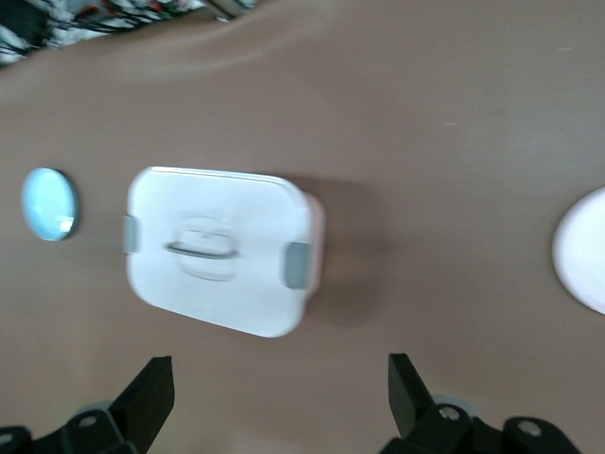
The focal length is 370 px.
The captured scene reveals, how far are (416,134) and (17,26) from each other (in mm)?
1016

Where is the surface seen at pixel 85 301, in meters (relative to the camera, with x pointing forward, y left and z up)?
(0.927, 0.560, -0.186)

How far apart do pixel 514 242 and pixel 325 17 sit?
473 mm

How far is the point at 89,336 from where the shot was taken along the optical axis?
3.064 feet

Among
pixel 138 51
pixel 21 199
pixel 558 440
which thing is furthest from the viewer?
pixel 21 199

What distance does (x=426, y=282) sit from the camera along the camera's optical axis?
1.936 feet

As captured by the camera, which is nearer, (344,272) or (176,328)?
(344,272)

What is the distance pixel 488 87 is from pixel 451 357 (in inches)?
16.45

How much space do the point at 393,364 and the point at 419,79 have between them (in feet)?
1.718

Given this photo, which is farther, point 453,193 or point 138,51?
point 138,51

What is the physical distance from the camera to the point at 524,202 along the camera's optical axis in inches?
20.70

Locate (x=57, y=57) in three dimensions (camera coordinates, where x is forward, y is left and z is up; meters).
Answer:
(0.883, 0.603, 0.418)

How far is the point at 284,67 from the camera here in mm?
652

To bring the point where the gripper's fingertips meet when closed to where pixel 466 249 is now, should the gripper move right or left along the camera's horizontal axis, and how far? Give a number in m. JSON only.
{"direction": "right", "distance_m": 0.260}

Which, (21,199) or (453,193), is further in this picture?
(21,199)

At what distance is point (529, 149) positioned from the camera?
0.517 m

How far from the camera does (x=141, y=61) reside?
2.564ft

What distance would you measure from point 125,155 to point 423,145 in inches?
25.40

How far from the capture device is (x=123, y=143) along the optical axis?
824mm

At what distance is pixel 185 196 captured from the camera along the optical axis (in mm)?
578

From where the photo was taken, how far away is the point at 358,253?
0.630m

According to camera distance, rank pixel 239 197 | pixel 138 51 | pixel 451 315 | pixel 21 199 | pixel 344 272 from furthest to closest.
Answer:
pixel 21 199 > pixel 138 51 > pixel 344 272 > pixel 451 315 > pixel 239 197

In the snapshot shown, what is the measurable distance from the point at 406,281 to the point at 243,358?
0.372m

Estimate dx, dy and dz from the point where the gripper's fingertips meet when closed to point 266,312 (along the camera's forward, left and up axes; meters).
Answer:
(0.374, 0.046, -0.064)

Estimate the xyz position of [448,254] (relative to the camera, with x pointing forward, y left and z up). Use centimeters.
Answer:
(57.3, -22.6, -4.1)

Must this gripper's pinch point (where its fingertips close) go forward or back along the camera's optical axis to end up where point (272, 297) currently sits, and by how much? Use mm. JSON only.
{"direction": "forward", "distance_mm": 365}

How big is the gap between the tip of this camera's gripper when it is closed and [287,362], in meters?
0.579
